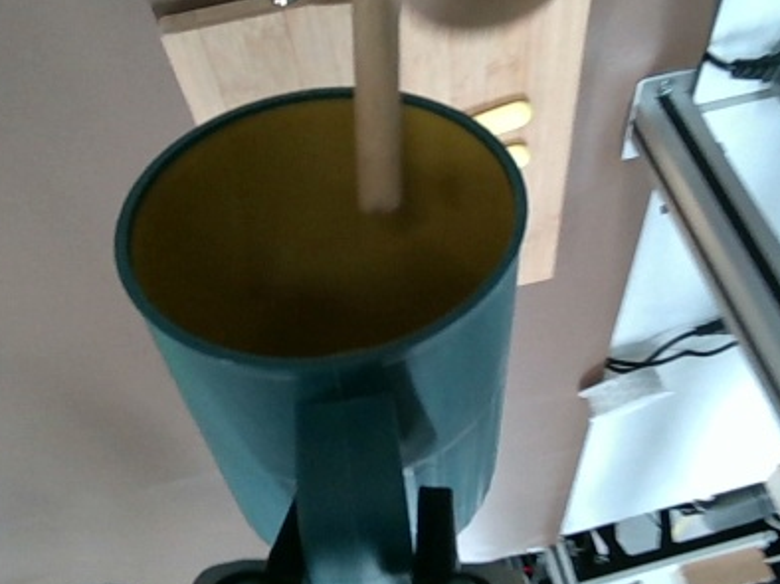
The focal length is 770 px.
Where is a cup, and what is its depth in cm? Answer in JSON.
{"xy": [278, 383], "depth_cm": 13.5}
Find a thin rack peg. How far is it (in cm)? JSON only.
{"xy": [379, 86], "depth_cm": 16.0}
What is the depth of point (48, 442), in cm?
74.1
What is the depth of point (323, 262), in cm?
21.3
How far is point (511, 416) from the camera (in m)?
0.966
